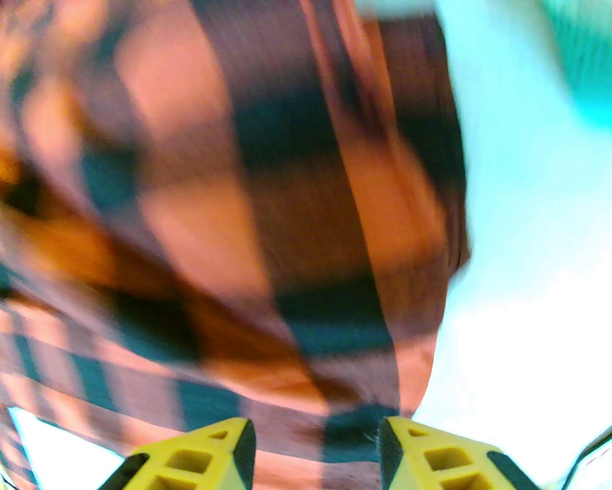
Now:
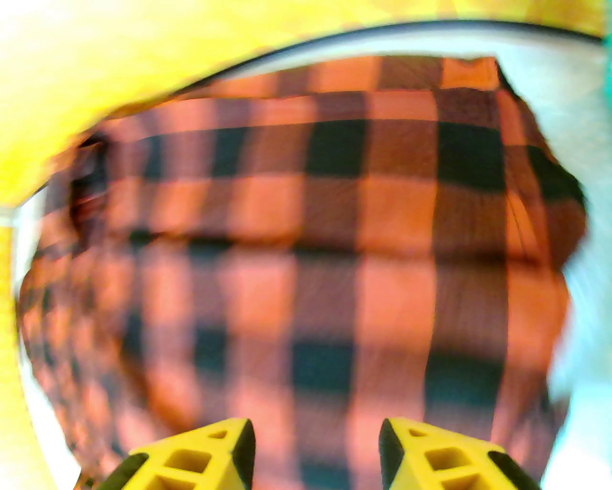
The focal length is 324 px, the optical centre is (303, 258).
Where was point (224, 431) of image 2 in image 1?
on the gripper
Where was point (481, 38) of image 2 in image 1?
out of view
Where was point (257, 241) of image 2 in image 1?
out of view
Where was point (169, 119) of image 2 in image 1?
out of view
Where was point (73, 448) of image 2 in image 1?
out of view
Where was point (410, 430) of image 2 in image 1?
on the gripper
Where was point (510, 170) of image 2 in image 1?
out of view
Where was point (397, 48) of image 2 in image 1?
out of view
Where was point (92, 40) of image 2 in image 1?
out of view
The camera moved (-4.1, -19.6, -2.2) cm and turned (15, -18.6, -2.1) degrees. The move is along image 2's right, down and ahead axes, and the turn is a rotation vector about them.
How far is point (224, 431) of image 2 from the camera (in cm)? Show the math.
Same point in image 1: it moves with the camera, so can't triangulate
Depth ≈ 7.5 cm
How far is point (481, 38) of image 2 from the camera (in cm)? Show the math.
Same point in image 1: out of view, so can't triangulate
Depth ≈ 14.4 cm
